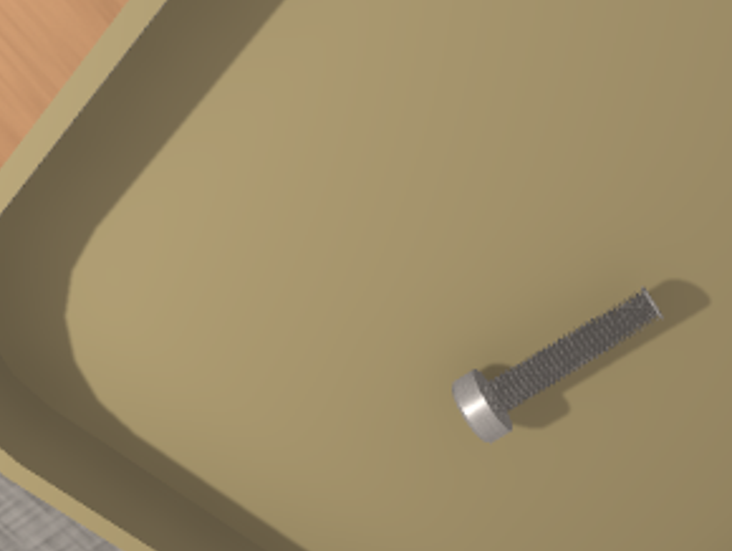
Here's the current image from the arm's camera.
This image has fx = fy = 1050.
### Estimate depth: the bolt at (543, 367). Report lengths in cm.
32.1 cm.

### From where this photo was taken, how far away is the spot at (8, 544)? Report lengths in cm.
36.9 cm.

### Report the depth value at the tray at (549, 145). Report lengths in cm.
30.8 cm.

### Can you tell how far the spot at (109, 478) is from the camera? Report lengths in cm.
33.5 cm.

### What's the distance from my viewpoint to the spot at (395, 120)? Report lengths in cm.
30.5 cm.

### Give me the range from the camera to the spot at (458, 342). Report lengths in cm.
33.3 cm.

### what is distance of the spot at (710, 289) to the camera
Report lengths in cm.
32.7 cm.

### What's the depth of the spot at (495, 405) in this frame? Report lengths in cm.
32.3 cm.

